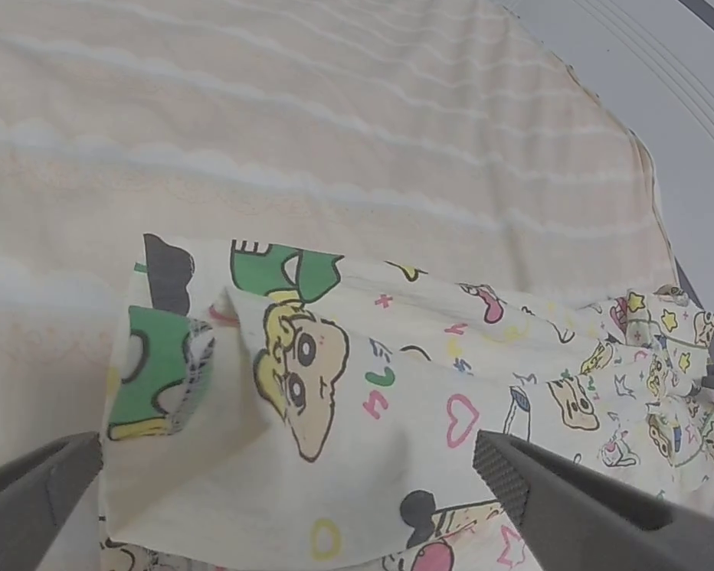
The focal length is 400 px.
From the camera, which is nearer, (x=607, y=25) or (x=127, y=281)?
(x=127, y=281)

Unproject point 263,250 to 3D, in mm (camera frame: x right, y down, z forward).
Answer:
(-37, -14, 155)

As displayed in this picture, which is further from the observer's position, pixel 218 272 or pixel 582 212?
pixel 582 212

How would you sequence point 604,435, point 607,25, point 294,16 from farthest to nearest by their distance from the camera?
point 607,25
point 294,16
point 604,435

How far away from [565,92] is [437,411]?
63.0cm

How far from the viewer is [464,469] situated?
14.2cm

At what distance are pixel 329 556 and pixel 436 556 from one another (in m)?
0.052

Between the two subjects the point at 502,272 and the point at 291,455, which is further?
the point at 502,272

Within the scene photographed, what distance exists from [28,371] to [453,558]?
0.157 m

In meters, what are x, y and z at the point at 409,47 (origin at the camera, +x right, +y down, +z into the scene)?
(0.079, -0.312, 0.475)

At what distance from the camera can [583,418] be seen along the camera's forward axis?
229 millimetres

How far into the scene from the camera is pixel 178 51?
0.701 feet

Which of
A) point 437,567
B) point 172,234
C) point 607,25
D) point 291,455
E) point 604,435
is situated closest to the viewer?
point 291,455

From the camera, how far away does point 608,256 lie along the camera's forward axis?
44.4 centimetres

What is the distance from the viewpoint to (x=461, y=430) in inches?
5.77

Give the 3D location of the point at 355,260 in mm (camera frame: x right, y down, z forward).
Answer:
(0, -11, 172)

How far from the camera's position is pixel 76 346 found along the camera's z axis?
109mm

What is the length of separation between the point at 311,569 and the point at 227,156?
0.181m

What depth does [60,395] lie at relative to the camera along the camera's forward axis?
0.326 ft

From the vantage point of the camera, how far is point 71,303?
0.372ft

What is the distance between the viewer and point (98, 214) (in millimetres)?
134

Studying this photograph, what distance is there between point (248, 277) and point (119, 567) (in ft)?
0.358

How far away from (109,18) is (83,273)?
0.652 feet
